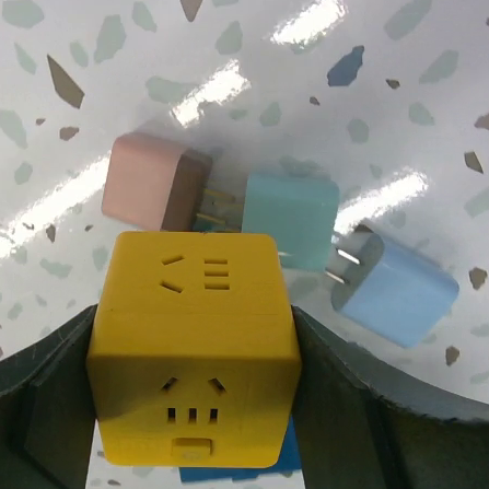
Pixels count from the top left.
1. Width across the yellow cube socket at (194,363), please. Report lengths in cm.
5.6
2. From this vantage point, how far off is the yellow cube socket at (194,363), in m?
0.114
